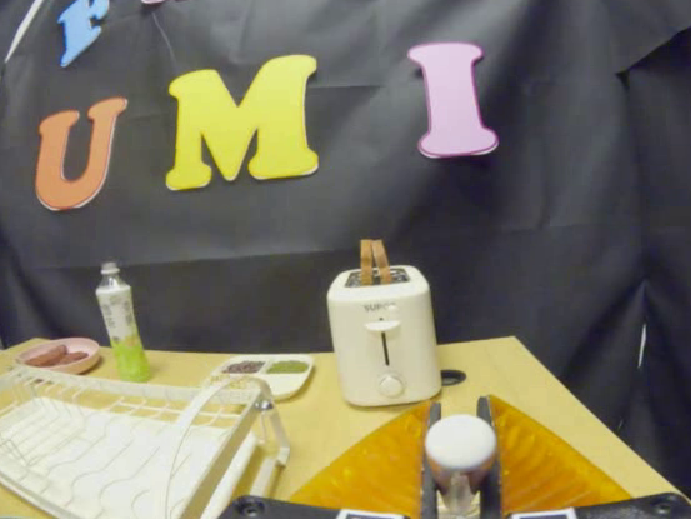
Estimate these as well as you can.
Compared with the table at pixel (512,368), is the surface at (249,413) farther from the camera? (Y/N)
N
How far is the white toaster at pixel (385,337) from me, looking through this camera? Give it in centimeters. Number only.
44.3
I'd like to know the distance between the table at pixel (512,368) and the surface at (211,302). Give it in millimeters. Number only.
603
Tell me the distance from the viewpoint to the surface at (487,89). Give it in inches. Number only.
29.8
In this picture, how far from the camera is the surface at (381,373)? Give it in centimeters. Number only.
44.8
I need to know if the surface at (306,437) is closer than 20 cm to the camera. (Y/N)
N
